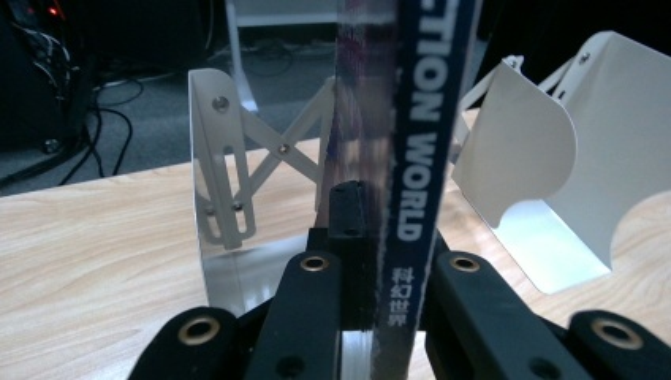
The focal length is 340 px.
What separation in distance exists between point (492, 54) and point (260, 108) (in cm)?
101.9

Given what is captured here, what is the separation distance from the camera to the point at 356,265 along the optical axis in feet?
0.264

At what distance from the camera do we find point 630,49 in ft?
0.915

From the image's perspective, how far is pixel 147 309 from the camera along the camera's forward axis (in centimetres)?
26.4

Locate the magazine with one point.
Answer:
(420,159)

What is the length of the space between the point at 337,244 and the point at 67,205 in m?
0.353

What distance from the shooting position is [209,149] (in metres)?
0.216

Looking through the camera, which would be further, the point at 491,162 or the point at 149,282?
the point at 491,162

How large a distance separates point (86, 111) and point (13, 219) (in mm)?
1309

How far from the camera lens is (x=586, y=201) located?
13.22 inches

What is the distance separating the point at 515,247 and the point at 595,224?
0.265 ft

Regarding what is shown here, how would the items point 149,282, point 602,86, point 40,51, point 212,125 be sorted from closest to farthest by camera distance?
1. point 212,125
2. point 149,282
3. point 602,86
4. point 40,51

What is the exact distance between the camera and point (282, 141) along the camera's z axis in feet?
0.800

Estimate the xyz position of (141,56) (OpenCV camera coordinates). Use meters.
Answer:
(-0.900, -0.623, 1.580)

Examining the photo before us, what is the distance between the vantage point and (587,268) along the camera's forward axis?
0.325m

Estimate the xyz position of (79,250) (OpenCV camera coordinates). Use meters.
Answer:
(-0.220, 0.052, 0.293)

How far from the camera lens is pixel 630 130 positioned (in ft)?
0.951

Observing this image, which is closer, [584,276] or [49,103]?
[584,276]
